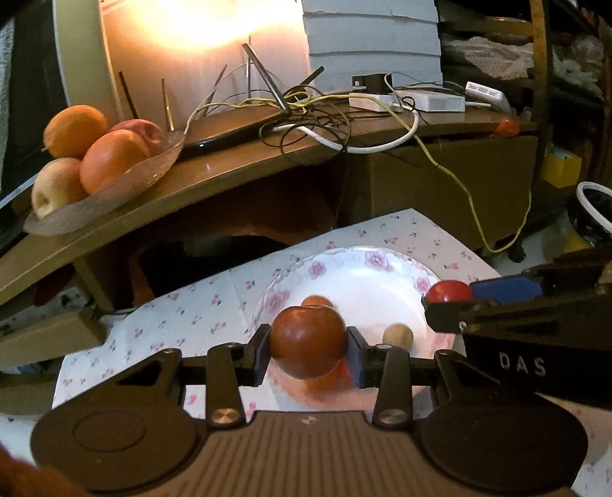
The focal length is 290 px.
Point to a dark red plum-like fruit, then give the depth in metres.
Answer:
[307, 341], 0.124 metres

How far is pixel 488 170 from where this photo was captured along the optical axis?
41.2cm

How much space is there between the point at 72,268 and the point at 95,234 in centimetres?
13.5

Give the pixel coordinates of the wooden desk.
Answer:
(237, 168)

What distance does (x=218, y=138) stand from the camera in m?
0.364

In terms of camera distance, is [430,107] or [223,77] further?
[223,77]

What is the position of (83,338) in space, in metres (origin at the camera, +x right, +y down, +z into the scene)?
(-0.290, 0.095, 0.274)

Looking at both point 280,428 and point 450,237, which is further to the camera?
point 450,237

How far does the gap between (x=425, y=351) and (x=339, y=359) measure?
0.127m

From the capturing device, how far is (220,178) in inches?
11.23

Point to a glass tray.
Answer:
(115, 187)

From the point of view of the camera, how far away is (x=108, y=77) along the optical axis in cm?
30.4

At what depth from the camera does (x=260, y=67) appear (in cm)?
41.4

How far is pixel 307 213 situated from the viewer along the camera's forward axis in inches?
18.40

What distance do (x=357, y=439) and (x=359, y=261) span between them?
0.258m

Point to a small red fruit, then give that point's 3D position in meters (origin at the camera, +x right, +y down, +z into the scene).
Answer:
[450,292], at (0.084, 0.016, 0.153)

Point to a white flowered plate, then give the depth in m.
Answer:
(360, 275), 0.302 m

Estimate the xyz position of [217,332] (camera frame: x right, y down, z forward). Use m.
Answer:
(-0.098, 0.073, 0.291)

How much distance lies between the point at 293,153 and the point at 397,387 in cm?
28.6

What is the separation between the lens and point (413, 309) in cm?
26.1

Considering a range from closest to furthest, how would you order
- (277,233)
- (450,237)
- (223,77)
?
(450,237) < (277,233) < (223,77)

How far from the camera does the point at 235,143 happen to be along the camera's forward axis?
1.219ft
